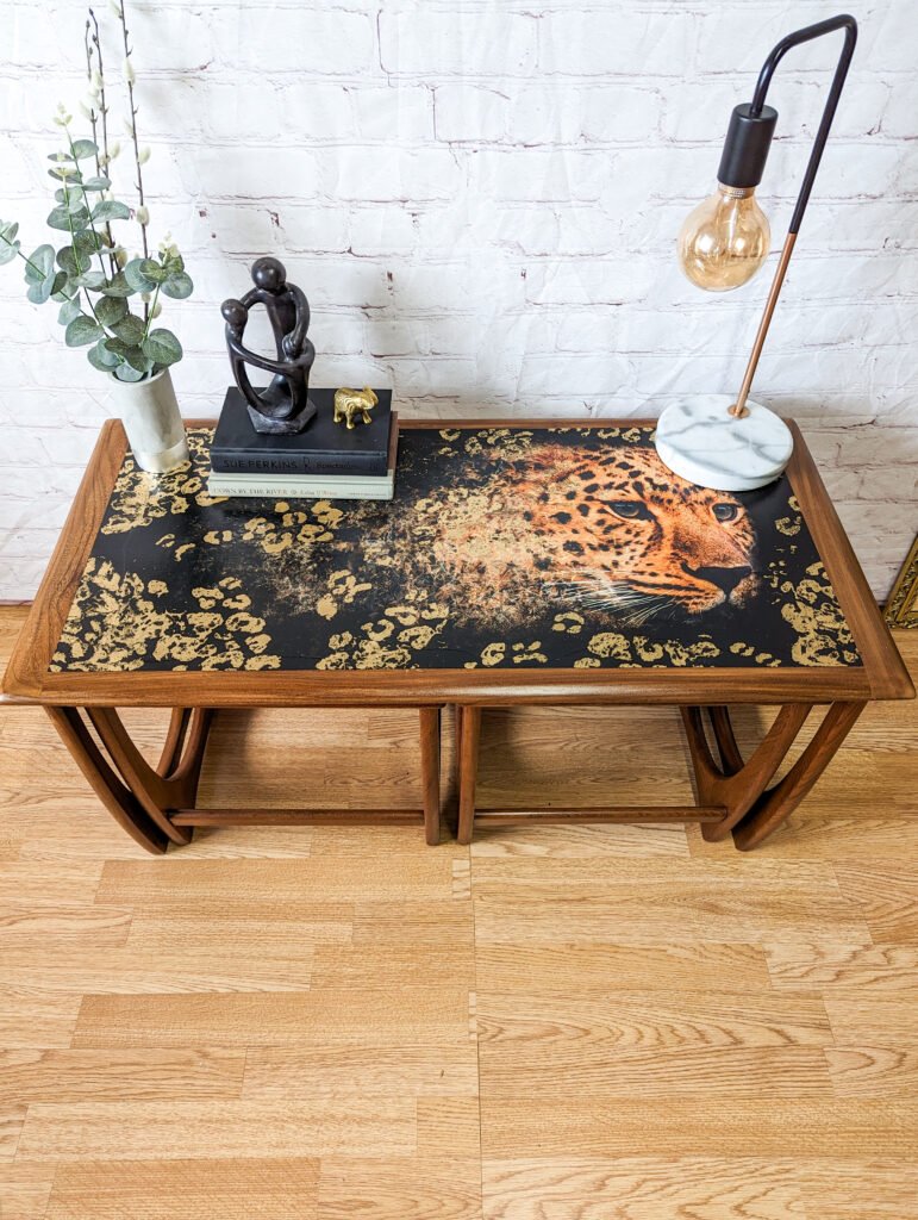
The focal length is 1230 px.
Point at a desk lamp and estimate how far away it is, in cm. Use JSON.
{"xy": [732, 262], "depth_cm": 142.0}
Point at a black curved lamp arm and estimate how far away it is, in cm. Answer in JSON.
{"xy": [755, 156], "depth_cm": 134.0}
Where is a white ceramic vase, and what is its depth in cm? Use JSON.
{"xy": [153, 422], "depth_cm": 160.7}
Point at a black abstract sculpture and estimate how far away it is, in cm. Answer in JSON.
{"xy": [289, 350], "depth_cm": 156.9}
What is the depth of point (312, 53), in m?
1.468
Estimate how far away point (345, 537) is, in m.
1.605
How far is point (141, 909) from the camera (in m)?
1.785
